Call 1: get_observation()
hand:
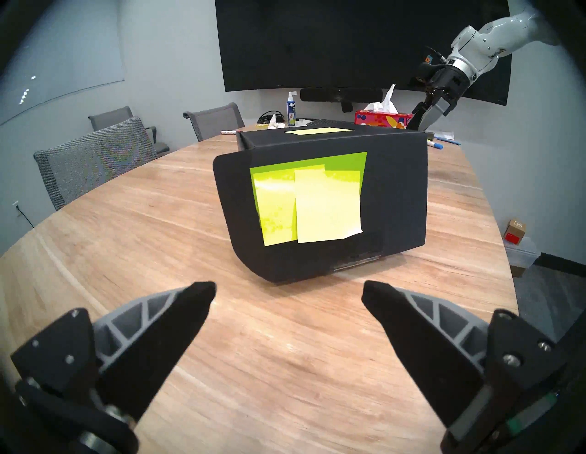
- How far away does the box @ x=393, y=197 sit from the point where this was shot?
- 0.268 m.
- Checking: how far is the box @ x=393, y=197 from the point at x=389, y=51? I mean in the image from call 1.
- 1.114 m.
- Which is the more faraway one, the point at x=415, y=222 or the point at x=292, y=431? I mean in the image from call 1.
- The point at x=415, y=222.
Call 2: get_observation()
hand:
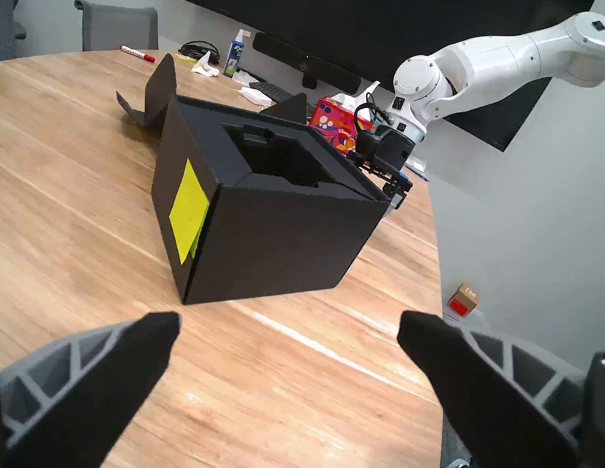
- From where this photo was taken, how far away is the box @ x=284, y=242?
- 0.353 m.
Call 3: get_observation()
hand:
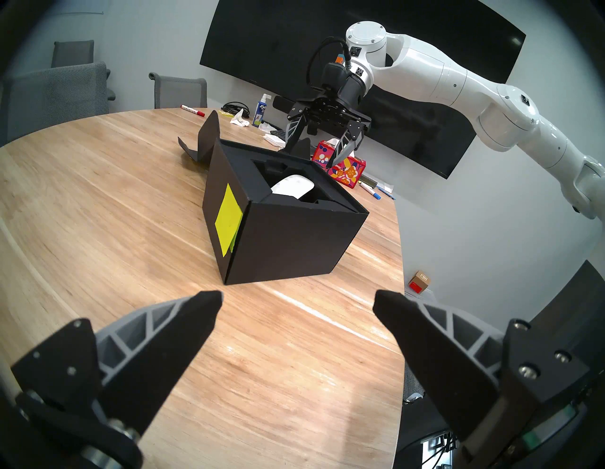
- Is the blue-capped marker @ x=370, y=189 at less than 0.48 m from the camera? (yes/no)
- No.
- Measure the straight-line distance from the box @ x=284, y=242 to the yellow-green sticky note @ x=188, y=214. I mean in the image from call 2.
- 0.103 m.
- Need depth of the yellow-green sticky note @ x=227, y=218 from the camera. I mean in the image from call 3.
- 0.320 m.
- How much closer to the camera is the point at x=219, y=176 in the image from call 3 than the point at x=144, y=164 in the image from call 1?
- 0.434 m.
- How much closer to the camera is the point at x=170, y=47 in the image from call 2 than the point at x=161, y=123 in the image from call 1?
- 0.540 m.
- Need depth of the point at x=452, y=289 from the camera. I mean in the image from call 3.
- 1.610 m.
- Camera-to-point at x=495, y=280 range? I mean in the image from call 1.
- 0.276 m.
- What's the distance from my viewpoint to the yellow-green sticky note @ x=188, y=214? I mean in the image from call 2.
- 0.318 m.
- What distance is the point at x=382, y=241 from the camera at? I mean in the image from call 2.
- 0.661 m.
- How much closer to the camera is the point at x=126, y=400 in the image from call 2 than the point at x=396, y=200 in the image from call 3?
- 1.376 m.
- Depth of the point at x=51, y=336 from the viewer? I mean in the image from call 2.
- 0.256 m.
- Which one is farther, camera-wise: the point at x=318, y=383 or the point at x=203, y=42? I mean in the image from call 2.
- The point at x=203, y=42.
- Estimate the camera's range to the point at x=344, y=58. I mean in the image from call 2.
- 1.221 m.
